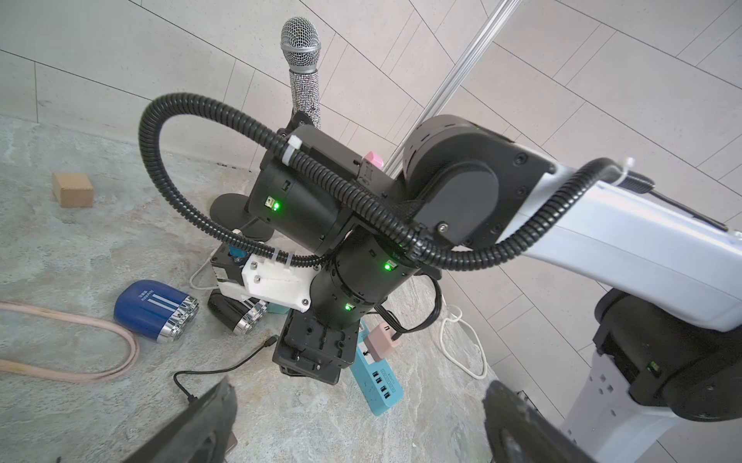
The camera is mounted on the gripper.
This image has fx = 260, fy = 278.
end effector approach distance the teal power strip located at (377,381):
0.207 m
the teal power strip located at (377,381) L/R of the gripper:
Right
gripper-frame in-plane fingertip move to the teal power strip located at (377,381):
Right 0.027 m and down 0.276 m
